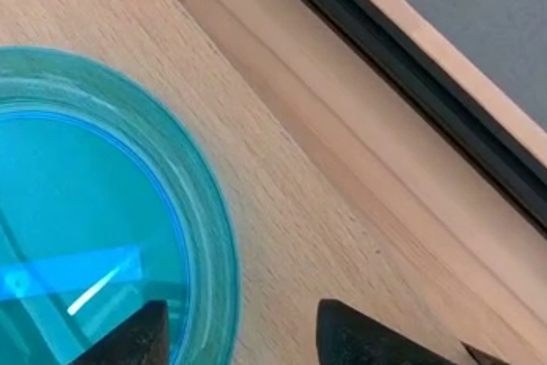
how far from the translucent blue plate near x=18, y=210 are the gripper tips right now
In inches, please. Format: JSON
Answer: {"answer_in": 4.2}
